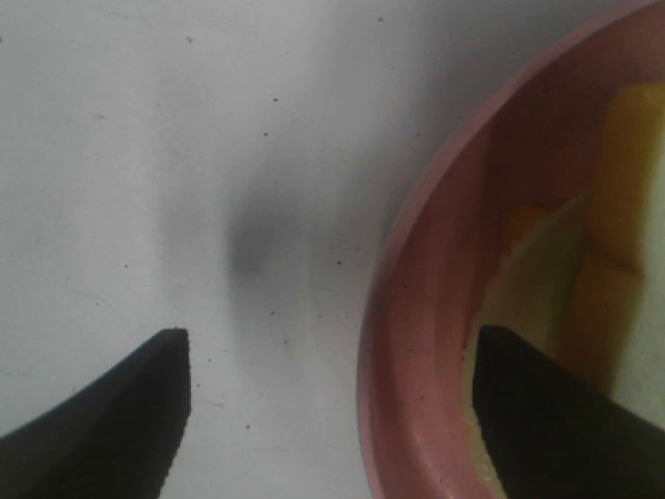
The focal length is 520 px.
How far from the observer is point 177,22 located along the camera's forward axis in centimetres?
14.5

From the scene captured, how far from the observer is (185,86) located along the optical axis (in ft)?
0.489

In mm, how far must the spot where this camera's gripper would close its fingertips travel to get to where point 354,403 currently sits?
61

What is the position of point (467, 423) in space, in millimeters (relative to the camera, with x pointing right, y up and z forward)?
(42, -60, 161)

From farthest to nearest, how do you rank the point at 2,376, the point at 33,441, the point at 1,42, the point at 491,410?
the point at 2,376 → the point at 1,42 → the point at 491,410 → the point at 33,441

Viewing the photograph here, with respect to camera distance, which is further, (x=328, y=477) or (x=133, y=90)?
(x=328, y=477)

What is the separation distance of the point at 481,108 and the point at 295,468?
132 millimetres

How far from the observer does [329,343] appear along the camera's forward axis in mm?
169

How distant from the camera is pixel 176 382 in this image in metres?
0.108

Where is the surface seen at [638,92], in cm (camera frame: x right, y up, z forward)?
(6.1, 2.8, 10.5)

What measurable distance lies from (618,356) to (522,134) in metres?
0.066

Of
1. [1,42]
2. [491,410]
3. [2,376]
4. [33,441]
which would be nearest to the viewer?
[33,441]

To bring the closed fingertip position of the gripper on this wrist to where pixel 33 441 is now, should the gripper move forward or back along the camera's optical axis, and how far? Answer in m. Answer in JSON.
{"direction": "back", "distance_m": 0.047}

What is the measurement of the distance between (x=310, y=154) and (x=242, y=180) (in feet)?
0.071

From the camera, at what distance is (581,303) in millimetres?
119

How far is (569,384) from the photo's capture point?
0.294ft

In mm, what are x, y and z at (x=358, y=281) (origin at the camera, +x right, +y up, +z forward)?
(9, -16, 165)

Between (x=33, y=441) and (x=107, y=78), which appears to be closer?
(x=33, y=441)

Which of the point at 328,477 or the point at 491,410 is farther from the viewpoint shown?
the point at 328,477

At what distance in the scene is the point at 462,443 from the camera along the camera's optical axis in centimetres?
16.6

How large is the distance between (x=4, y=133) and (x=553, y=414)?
154 mm

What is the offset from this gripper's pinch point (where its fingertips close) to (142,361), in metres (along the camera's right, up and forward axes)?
(-0.036, 0.007, -0.022)

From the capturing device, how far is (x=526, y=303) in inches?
5.33

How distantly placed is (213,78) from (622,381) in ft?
0.417

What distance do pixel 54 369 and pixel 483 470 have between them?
0.454ft

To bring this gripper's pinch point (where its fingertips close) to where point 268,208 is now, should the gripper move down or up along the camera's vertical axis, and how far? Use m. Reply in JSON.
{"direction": "up", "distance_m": 0.038}

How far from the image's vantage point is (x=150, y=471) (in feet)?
0.315
